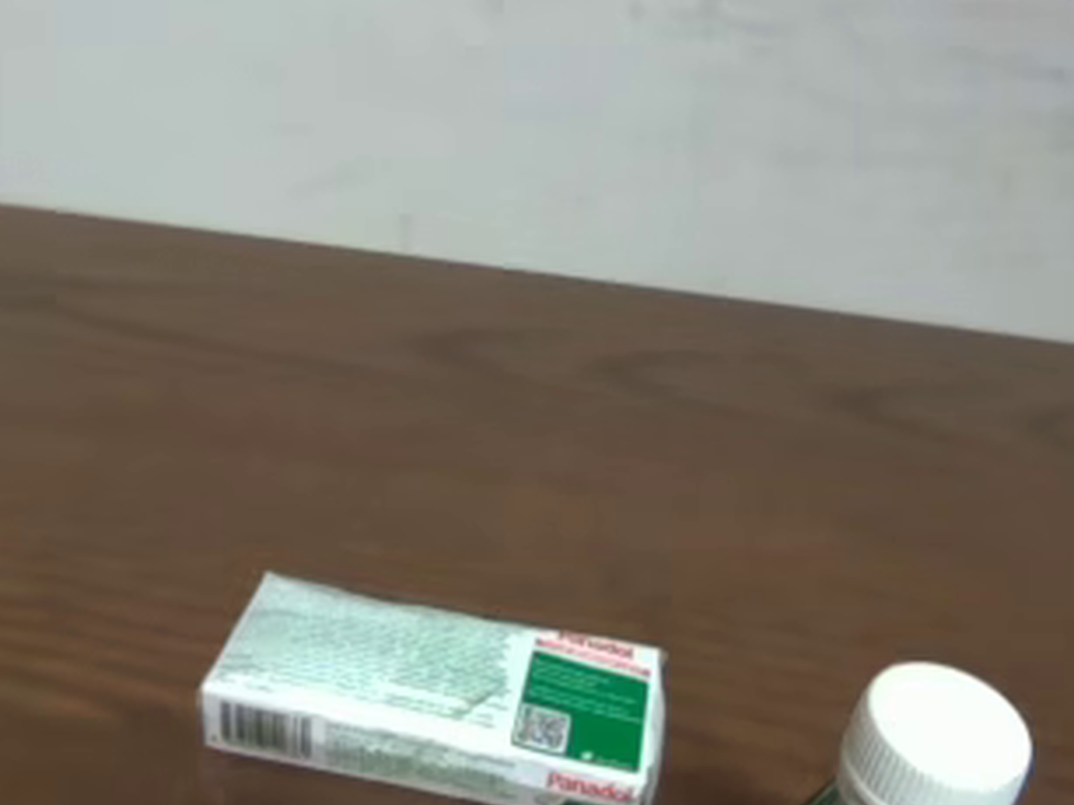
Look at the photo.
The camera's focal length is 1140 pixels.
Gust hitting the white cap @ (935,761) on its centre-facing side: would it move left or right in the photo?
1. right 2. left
1
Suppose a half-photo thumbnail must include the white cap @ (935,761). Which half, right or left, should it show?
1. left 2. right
2
